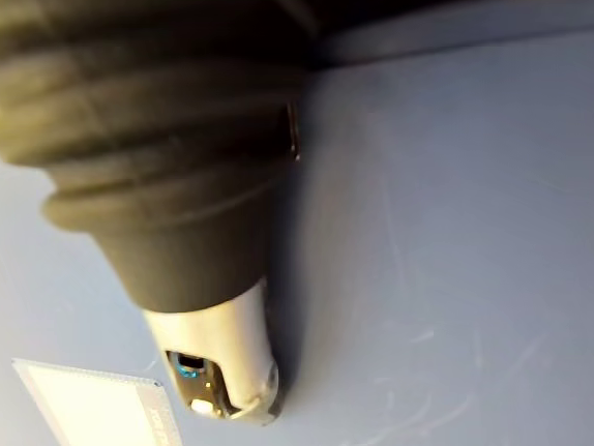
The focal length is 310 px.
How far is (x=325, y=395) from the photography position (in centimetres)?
14.2

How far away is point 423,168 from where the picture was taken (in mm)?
103

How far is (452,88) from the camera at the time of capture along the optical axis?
0.240 ft

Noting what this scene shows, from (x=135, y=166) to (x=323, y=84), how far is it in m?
0.05

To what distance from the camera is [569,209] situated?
9.4 centimetres

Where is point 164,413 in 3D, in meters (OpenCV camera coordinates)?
(-0.071, 0.102, 0.159)

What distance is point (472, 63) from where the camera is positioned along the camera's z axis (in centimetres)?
7.0

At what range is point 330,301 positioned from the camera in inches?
5.00

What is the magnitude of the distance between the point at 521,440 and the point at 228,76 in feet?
0.45

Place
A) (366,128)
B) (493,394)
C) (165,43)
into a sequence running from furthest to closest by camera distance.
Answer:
(493,394) > (366,128) > (165,43)

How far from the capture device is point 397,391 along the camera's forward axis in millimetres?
131

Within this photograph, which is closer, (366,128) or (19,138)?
(19,138)

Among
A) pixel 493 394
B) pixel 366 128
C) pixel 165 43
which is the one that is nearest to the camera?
pixel 165 43

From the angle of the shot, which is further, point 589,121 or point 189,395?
point 189,395

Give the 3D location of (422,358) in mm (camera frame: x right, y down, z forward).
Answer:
(51, 55, 123)

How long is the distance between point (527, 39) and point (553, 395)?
0.357 ft

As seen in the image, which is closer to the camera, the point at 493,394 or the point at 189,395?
the point at 189,395

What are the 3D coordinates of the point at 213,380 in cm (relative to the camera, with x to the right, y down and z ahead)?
(-2.6, 4.9, 9.3)

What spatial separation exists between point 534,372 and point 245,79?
0.13 m

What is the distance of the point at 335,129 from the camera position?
0.10 metres

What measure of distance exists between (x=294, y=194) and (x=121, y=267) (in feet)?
0.20

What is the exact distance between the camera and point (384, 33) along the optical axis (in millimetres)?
67

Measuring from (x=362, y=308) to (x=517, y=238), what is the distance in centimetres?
5.9
